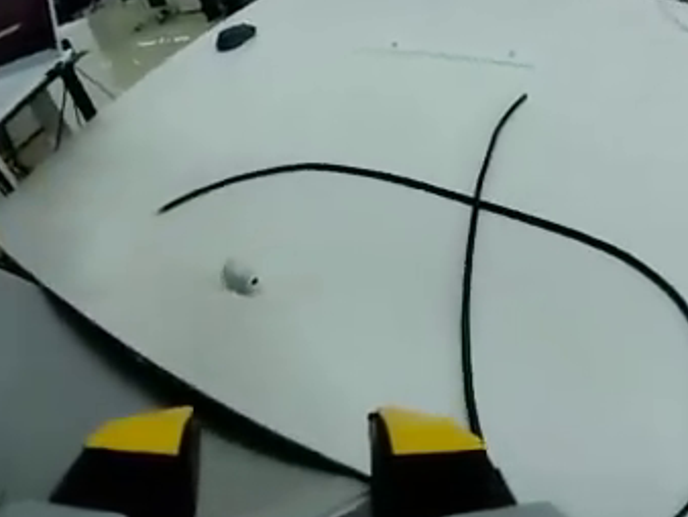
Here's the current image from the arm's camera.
camera range to pixel (595,125):
43.5 cm
depth of pixel (112,37):
378.6 cm
pixel (149,369) camera distance:
34.1 cm
pixel (487,100) distance to camera:
49.5 cm
pixel (112,37) to pixel (595,125) dist:
493.4 cm
pixel (279,155) or pixel (518,239) farther away:
pixel (279,155)
pixel (220,9) range from camera:
322.3 cm
